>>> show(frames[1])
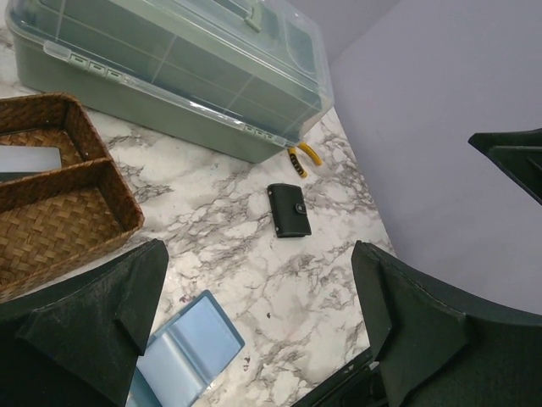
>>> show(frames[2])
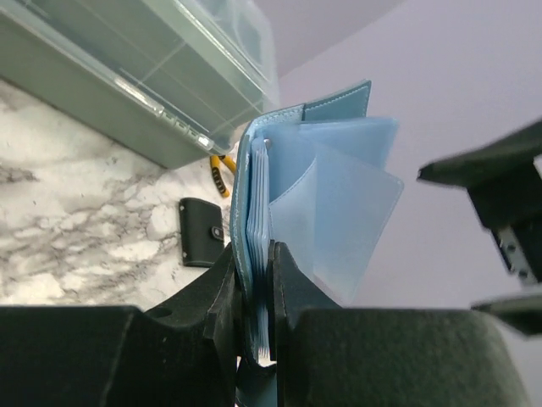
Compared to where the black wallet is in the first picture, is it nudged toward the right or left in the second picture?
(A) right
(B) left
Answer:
B
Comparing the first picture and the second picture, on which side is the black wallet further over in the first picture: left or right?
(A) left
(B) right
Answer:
B
